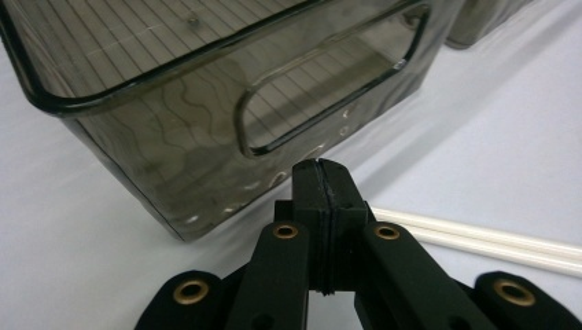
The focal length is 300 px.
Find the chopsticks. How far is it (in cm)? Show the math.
Location: (481, 241)
Edge pixels: (475, 253), (479, 228)
Size in pixels = √((479 - 475)² + (253 - 228)²) = 25 px
True size ≈ 1.1 cm
Distance from the camera = focal length · true size / size in pixels = 300 · 1.1 / 25 = 13.2 cm
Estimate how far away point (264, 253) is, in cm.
6.1
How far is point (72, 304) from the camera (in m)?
0.11
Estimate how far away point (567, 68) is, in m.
0.18
